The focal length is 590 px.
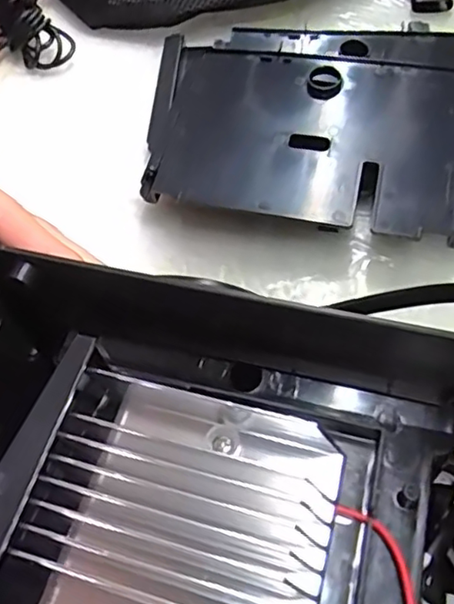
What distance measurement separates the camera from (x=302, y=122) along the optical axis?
338 mm

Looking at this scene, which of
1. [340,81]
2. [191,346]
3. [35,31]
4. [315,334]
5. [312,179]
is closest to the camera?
[315,334]

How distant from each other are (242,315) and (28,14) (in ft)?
1.209

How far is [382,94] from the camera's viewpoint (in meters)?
0.345

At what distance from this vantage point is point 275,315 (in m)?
0.168

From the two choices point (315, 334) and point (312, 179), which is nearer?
point (315, 334)

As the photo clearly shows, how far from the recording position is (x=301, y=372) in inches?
7.42

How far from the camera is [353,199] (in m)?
0.311

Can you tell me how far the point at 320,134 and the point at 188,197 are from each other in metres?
0.087

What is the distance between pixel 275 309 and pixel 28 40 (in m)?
0.369

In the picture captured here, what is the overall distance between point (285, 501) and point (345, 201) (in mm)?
182

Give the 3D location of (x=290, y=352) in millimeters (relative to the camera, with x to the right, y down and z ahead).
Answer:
(19, 15, 182)

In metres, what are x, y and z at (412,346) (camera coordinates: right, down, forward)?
(0.050, 0.012, 0.161)

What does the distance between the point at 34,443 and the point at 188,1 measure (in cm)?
37.8

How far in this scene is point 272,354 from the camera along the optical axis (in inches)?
7.32

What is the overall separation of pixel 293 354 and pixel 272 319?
19mm

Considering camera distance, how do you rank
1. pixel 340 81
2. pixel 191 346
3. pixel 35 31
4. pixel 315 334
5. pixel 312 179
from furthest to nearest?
1. pixel 35 31
2. pixel 340 81
3. pixel 312 179
4. pixel 191 346
5. pixel 315 334

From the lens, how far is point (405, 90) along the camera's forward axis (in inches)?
13.64

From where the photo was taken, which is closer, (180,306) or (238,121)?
(180,306)

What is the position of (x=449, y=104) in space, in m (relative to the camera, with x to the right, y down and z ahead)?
(0.130, -0.115, 0.336)

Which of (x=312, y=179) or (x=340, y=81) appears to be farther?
(x=340, y=81)

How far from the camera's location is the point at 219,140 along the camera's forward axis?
33.9cm

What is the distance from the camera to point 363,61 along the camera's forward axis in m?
0.355
